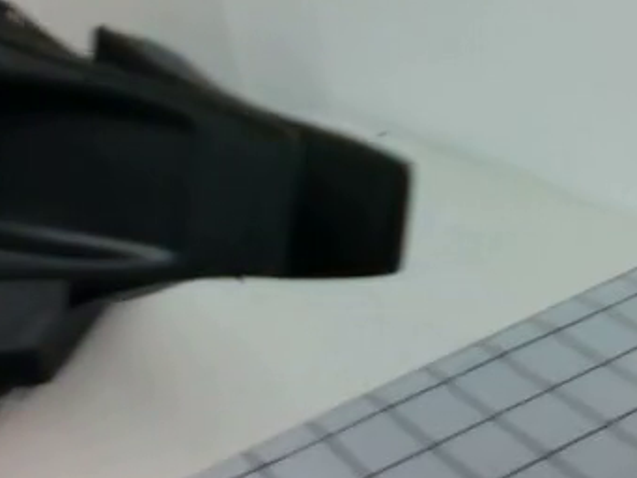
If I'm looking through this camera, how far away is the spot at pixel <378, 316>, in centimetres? 69.0 centimetres
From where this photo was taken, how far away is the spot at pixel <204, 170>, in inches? 6.4 inches
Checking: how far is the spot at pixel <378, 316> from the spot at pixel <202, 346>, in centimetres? 10.9 centimetres
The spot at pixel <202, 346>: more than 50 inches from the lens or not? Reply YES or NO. NO
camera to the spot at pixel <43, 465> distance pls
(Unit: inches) 24.2 inches
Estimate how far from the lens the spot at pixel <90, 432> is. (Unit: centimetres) 63.5 centimetres
